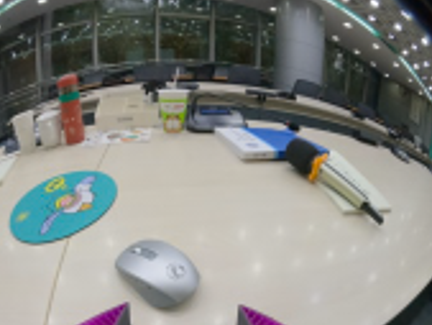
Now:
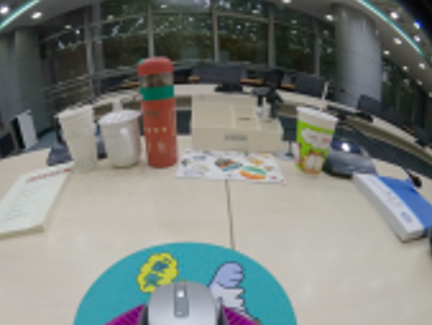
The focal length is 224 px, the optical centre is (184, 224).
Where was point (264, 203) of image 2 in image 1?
[126, 151]
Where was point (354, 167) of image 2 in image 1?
[218, 124]
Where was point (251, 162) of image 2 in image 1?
[133, 132]
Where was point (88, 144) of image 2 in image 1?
[29, 135]
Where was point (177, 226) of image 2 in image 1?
[71, 167]
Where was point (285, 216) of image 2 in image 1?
[136, 155]
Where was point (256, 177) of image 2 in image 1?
[130, 140]
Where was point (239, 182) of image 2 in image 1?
[116, 144]
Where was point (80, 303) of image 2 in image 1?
[17, 203]
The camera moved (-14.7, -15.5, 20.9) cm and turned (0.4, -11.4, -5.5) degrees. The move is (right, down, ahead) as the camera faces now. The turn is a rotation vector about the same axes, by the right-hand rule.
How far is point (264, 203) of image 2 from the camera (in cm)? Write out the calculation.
Same point in image 1: (126, 151)
Lens distortion: too large to triangulate
Estimated depth: about 34.2 cm
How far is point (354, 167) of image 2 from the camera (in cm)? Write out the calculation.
Same point in image 1: (218, 124)
Lens distortion: too large to triangulate
Estimated depth: about 39.9 cm
